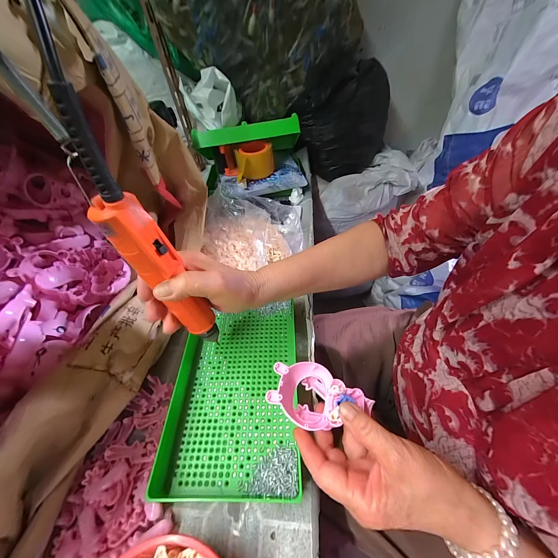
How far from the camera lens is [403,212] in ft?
1.011

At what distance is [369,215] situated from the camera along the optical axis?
27.17 inches

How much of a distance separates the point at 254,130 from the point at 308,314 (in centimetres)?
40.6

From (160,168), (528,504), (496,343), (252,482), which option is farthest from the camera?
(160,168)

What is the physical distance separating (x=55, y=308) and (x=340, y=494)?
42.0cm

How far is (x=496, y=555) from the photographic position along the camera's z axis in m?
0.162

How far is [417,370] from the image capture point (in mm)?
312

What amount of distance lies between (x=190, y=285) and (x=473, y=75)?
90.4 cm

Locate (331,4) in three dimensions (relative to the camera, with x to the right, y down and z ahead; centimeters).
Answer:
(10.1, -53.2, 46.0)

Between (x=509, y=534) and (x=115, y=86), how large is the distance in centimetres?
52.0

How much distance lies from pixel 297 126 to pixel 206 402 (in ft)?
1.738

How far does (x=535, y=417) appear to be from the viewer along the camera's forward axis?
6.78 inches

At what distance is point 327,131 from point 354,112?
3.22 inches

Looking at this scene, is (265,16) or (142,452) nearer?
(142,452)

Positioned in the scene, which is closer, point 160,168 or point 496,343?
point 496,343

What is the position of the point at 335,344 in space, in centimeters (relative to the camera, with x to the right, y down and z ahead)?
(9.2, 10.6, 38.7)

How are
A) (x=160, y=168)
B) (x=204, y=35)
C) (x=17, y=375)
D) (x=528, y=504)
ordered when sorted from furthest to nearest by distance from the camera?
1. (x=204, y=35)
2. (x=160, y=168)
3. (x=17, y=375)
4. (x=528, y=504)

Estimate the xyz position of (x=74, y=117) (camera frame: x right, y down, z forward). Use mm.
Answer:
(-105, -83, 122)

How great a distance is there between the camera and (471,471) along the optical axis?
0.238m

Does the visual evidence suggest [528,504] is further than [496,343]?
No

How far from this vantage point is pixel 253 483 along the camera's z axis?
23.9 centimetres

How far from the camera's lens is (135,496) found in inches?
9.45

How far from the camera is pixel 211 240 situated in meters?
0.451
